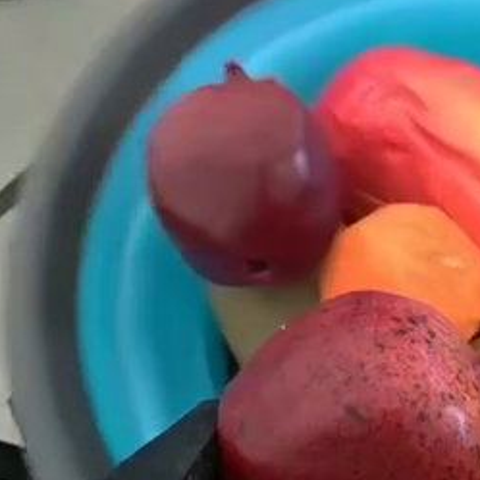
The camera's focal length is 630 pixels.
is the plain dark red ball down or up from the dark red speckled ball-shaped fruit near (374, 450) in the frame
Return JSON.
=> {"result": "up"}
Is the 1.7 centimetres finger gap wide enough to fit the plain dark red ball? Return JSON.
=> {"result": false}
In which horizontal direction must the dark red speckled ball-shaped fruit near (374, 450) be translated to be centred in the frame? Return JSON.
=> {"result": "left"}
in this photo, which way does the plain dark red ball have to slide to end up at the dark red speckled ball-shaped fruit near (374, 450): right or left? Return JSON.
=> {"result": "right"}
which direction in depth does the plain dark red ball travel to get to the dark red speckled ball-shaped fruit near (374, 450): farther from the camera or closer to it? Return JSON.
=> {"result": "closer"}
